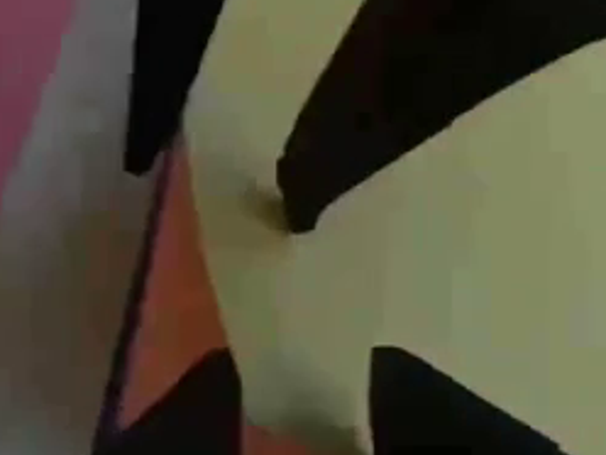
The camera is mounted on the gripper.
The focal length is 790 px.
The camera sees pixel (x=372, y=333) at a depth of 152 mm.
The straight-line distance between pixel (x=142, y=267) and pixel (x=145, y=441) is 83 mm.
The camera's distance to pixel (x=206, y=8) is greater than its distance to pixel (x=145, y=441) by 40 mm.
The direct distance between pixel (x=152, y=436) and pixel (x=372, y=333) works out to 83 mm.
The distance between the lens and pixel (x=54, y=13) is 172 mm.
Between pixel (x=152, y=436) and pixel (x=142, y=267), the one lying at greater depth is pixel (x=142, y=267).
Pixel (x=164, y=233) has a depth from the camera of 158 mm.
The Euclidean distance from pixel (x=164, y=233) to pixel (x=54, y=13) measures 58 mm.
